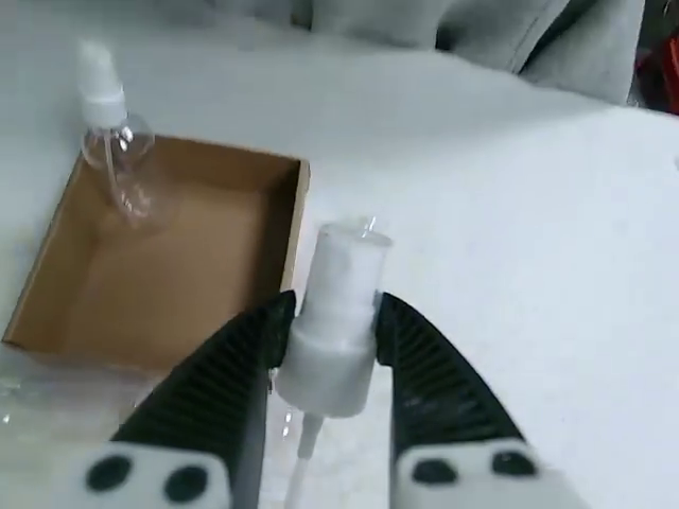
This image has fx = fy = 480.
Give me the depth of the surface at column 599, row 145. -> 46 cm
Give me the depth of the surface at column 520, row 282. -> 39 cm
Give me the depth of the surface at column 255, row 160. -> 36 cm
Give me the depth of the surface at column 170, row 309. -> 34 cm
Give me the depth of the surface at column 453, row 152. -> 44 cm
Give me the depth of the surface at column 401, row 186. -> 42 cm
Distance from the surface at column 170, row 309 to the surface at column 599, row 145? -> 42 cm
